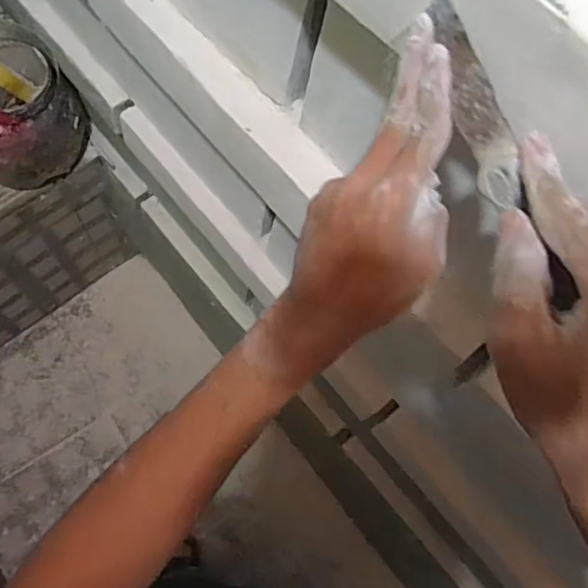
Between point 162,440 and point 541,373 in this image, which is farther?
point 162,440

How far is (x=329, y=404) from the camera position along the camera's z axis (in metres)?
0.995

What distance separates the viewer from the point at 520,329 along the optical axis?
238 millimetres

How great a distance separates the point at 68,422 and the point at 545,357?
1371 millimetres

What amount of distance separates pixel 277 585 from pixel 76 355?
0.779 m

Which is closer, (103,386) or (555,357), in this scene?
(555,357)

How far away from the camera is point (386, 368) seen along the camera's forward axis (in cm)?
75.3

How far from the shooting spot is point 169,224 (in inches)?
42.71

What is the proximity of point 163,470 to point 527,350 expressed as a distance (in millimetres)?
216

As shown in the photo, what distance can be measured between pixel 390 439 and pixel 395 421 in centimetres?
3.0

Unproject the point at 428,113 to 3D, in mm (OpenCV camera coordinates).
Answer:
(69, -95, 296)

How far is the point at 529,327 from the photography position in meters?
0.237

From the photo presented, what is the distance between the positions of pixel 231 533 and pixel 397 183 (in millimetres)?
1339

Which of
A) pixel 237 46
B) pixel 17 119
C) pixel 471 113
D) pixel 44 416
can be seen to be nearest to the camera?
pixel 471 113

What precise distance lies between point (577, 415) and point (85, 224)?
1186mm

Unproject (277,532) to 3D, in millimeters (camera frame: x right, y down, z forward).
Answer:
(-49, 613, 1431)

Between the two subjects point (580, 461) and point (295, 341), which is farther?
point (295, 341)

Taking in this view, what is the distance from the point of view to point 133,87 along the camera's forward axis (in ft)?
2.708

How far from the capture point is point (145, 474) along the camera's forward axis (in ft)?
1.090

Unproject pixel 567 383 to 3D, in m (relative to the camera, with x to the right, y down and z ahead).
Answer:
(0.106, 0.035, 0.229)

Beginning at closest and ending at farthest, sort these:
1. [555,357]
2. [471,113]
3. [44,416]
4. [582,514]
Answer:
[555,357] < [582,514] < [471,113] < [44,416]

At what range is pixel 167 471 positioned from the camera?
0.330 metres

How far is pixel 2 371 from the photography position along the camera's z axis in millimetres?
1362
